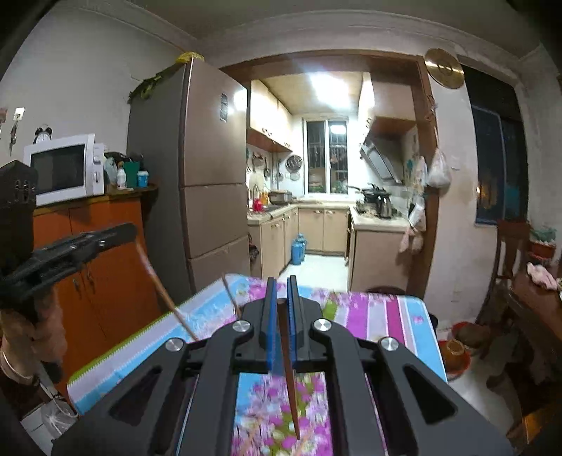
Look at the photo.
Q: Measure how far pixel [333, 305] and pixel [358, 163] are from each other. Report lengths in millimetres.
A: Just about 3173 millimetres.
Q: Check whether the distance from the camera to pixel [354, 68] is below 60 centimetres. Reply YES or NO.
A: NO
